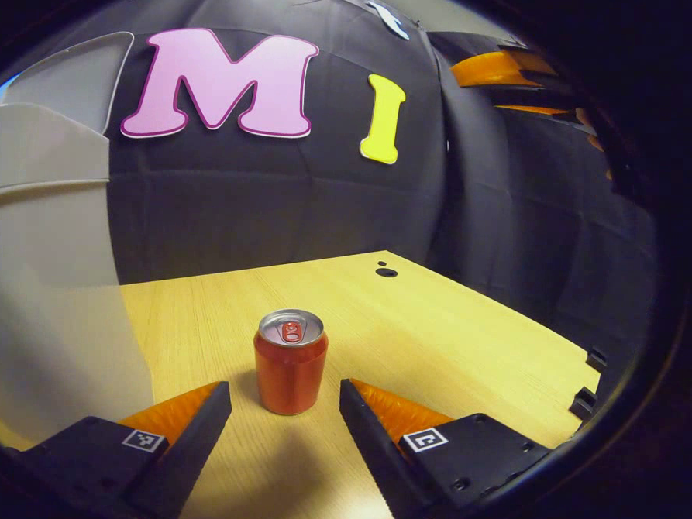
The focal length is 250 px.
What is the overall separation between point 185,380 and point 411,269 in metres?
0.649

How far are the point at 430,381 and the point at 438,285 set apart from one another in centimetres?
37.7

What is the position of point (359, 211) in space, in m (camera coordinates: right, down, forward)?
(0.039, -0.144, 0.656)

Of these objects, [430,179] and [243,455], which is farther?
[430,179]

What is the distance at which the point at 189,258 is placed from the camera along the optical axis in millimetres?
440

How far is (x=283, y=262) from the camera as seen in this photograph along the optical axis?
59.8 cm

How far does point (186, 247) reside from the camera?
424 mm

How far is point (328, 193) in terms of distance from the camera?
0.567 meters

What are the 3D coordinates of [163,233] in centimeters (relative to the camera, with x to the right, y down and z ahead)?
(-34.3, -6.3, 37.8)

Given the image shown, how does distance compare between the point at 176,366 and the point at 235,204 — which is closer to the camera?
the point at 176,366

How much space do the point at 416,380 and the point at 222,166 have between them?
516 mm

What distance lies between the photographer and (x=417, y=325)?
1.472ft

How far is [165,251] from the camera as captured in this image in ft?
1.305

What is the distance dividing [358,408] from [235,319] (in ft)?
1.088

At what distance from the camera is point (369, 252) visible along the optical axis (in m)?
0.773

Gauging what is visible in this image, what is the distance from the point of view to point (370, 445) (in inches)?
3.12

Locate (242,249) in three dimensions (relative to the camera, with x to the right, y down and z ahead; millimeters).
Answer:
(-225, -28, 509)

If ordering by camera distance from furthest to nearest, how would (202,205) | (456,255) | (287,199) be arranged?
1. (456,255)
2. (287,199)
3. (202,205)

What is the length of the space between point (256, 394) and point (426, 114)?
34.57 inches

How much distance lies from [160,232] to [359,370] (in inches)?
17.57

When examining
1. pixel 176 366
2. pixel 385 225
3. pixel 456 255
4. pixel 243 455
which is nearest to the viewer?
pixel 243 455

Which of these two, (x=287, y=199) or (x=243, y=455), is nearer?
(x=243, y=455)

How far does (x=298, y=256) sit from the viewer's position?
2.013 ft
